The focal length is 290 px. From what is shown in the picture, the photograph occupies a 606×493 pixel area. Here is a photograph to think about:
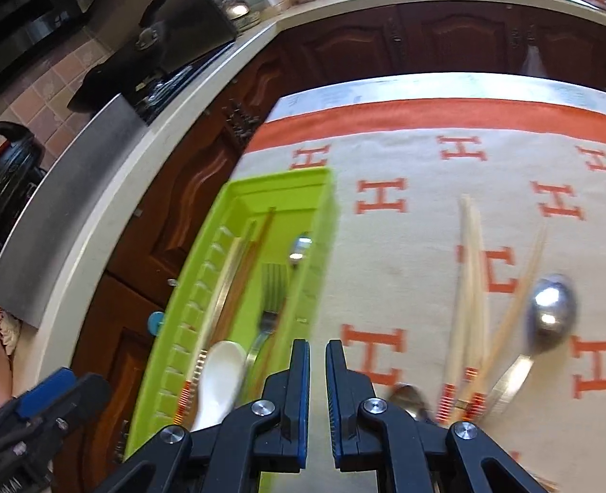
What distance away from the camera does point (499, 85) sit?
0.316 meters

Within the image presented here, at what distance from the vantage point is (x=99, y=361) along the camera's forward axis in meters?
0.287

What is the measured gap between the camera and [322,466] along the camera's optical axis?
0.504ft

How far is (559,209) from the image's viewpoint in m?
0.185

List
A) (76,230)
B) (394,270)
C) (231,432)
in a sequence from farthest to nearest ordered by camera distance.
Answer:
(76,230), (394,270), (231,432)

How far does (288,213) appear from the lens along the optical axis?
0.974 feet

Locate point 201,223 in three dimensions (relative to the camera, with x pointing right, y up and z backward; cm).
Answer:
(-17.5, 4.2, -48.8)

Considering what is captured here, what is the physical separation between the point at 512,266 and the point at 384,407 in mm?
176

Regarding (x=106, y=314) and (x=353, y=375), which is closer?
(x=353, y=375)

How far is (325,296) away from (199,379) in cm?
13.1

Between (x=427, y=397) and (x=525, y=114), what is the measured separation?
34.8cm

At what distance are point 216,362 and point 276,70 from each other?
78.8 centimetres

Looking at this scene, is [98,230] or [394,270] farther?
[98,230]

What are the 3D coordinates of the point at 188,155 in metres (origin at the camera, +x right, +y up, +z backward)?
(-0.193, 0.157, -0.453)

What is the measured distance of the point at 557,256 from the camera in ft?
0.547

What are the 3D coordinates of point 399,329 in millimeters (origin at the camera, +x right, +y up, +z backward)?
(68, -57, -191)

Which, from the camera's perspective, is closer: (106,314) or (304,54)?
(106,314)

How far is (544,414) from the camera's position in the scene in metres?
0.115

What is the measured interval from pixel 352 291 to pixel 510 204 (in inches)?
6.34

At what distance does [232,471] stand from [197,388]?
19.7 centimetres

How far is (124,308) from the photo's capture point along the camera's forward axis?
0.337 meters

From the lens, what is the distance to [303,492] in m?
0.146

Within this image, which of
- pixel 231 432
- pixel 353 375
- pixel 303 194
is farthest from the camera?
pixel 303 194
